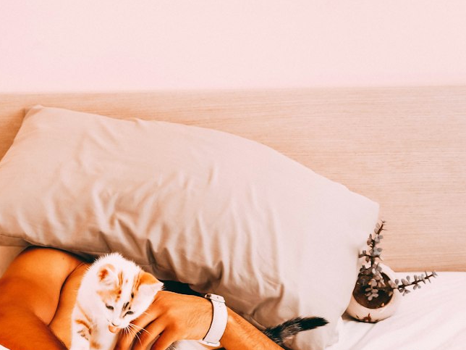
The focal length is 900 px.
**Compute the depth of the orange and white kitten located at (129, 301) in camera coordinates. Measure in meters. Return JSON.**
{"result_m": 1.526}

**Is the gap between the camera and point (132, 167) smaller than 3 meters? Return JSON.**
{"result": true}

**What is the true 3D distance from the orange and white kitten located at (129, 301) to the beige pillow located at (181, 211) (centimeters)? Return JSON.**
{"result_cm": 29.5}

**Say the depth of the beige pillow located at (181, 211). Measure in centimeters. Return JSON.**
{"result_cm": 175.0}

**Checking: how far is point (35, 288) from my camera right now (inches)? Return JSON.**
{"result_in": 69.0}

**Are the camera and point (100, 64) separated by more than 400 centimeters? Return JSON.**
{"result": false}

